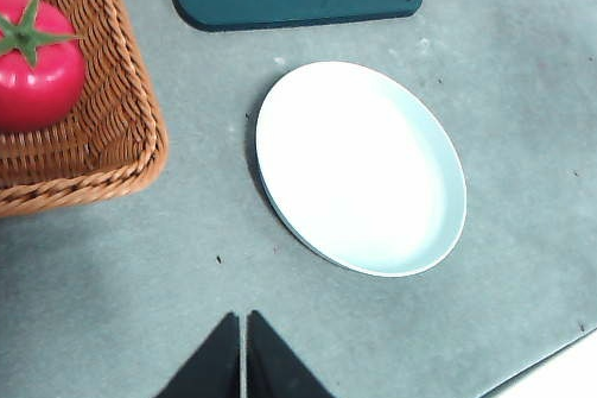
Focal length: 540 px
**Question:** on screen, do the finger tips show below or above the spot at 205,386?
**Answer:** Above.

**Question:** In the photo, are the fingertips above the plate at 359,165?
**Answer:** No.

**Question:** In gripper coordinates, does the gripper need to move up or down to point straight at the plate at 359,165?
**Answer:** Down.

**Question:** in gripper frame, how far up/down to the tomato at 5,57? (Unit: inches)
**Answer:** Up: 1.6in.

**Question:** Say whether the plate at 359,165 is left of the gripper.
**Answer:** No.

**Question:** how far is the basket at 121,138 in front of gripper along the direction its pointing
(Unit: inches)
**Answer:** Around 8.5in.

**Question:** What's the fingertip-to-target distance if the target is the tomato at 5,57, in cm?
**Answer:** Around 22.9cm.

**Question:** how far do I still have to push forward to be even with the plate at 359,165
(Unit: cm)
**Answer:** Around 31.7cm.

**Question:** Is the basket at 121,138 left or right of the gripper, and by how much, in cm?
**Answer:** Left: 7.6cm.

